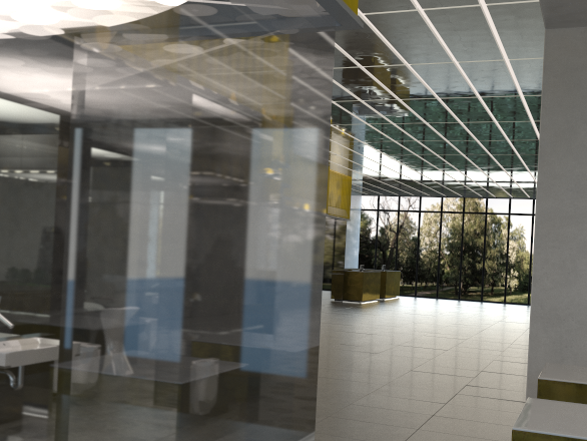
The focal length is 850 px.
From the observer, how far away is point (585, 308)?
38.5 ft

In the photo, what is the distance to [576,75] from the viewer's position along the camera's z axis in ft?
39.1

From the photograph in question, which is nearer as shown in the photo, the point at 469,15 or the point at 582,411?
the point at 582,411

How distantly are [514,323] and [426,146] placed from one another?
8.96 m

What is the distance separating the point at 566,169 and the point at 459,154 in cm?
1920

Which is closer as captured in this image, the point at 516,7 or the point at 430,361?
the point at 516,7

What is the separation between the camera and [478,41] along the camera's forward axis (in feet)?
49.2

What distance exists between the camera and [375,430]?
11.4 meters

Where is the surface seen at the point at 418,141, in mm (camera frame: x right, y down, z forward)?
(3842, -2449, 28038)

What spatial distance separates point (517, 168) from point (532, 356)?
78.1 feet

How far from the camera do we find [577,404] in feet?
24.1

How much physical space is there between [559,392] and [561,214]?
3.61 metres

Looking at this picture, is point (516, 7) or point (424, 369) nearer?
point (516, 7)

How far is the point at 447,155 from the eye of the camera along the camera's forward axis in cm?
3131

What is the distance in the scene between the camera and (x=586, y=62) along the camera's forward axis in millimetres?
11896

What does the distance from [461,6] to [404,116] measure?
1001cm

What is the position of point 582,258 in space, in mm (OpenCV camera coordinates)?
(3653, 498, 11781)

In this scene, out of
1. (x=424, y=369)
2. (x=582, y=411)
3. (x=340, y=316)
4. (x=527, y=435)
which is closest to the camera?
(x=527, y=435)

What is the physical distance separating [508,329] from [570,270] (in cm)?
1973

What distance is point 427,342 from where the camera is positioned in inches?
948

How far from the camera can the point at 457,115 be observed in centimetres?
2262

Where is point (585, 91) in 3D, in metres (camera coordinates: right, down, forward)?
(3.70, -1.64, 11.88)

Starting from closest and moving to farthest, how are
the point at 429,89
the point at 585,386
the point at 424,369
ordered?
the point at 585,386
the point at 424,369
the point at 429,89
